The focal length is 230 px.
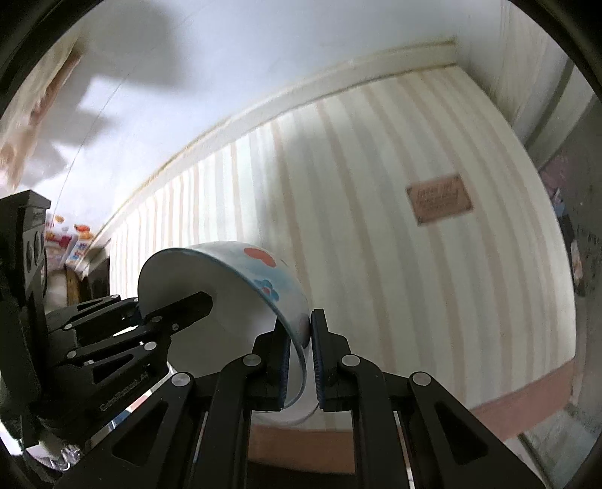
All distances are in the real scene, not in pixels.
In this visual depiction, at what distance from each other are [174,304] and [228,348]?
5.5cm

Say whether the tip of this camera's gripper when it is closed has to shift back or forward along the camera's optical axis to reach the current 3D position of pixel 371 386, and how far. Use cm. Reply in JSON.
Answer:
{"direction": "back", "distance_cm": 6.9}

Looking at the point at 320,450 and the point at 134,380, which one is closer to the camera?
the point at 134,380

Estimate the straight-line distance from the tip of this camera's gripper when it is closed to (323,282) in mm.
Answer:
145

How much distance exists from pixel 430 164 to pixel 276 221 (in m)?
0.215

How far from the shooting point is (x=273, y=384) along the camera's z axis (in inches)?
2.64

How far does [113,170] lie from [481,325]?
0.654m

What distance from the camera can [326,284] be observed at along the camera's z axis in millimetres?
271

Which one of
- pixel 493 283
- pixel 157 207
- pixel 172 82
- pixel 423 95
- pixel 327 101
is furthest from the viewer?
pixel 157 207

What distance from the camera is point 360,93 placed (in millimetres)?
286

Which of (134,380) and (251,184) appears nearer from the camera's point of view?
(134,380)

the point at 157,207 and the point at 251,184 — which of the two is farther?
the point at 157,207

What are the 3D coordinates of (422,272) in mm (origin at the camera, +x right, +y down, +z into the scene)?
(132, 18, 228)

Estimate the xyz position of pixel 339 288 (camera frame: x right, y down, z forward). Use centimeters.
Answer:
(4.5, 3.7, 26.3)

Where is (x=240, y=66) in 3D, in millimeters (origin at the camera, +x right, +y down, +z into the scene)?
(-84, -263, 235)

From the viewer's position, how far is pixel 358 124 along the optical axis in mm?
282

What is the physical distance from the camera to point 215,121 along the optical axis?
32.9 centimetres

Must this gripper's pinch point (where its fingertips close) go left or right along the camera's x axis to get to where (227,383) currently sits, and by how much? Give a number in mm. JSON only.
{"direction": "left", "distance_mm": 24}

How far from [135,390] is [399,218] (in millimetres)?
276

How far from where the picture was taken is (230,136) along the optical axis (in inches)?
14.24

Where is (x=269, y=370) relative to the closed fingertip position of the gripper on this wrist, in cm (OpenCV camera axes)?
(-1.2, 0.3, -5.7)

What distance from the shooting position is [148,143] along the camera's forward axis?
318mm

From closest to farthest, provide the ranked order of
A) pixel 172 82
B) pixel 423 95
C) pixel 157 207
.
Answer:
pixel 172 82
pixel 423 95
pixel 157 207

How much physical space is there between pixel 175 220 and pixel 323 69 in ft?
1.236

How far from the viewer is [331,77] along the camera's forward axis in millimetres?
274

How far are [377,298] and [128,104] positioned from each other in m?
0.442

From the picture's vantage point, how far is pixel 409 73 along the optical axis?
0.842 feet
